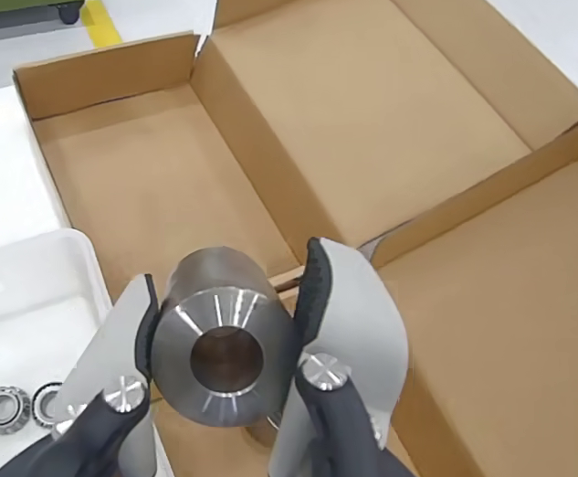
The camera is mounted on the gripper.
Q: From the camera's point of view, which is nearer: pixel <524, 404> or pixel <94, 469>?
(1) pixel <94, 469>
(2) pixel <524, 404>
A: (1) pixel <94, 469>
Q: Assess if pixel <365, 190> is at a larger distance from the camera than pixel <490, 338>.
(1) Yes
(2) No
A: (1) Yes
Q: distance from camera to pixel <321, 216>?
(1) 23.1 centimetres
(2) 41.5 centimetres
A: (2) 41.5 centimetres
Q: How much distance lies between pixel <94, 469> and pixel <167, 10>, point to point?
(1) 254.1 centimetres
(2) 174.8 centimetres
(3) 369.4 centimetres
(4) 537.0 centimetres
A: (2) 174.8 centimetres
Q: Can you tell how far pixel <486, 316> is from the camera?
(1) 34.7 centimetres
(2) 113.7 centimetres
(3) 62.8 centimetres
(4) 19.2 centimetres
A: (1) 34.7 centimetres
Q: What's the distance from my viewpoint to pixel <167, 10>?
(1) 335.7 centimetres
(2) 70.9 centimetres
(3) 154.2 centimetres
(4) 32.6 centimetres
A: (3) 154.2 centimetres
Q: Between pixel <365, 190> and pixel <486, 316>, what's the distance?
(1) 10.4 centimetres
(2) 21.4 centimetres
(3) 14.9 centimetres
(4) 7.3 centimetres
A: (3) 14.9 centimetres
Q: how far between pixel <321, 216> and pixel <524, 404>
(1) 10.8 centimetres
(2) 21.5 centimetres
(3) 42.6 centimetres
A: (2) 21.5 centimetres
